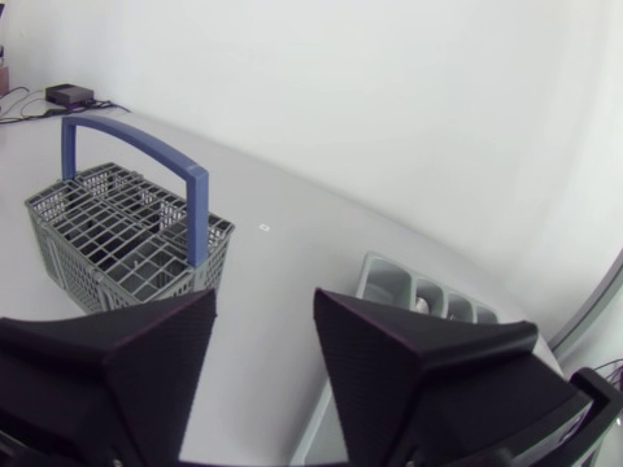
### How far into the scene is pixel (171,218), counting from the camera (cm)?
28.6 centimetres

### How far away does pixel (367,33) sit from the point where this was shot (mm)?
552 millimetres

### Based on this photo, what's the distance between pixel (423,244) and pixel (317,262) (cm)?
32.8 centimetres

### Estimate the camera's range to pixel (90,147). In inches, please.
22.3 inches

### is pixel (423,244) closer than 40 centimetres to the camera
nope

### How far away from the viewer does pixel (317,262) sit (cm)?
50.7 centimetres

